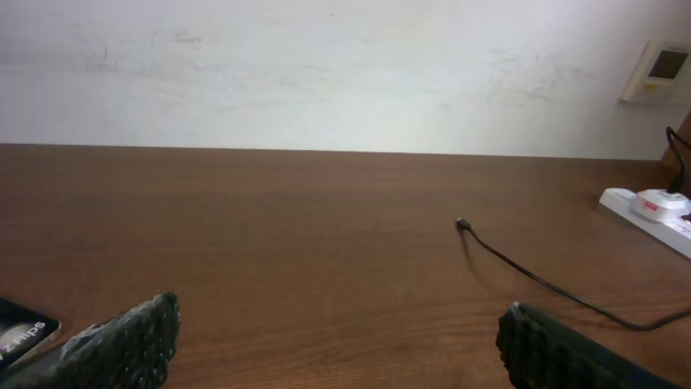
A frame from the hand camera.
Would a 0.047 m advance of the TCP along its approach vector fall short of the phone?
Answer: yep
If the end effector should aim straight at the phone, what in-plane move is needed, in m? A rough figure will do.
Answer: 0.23 left / 0.13 down
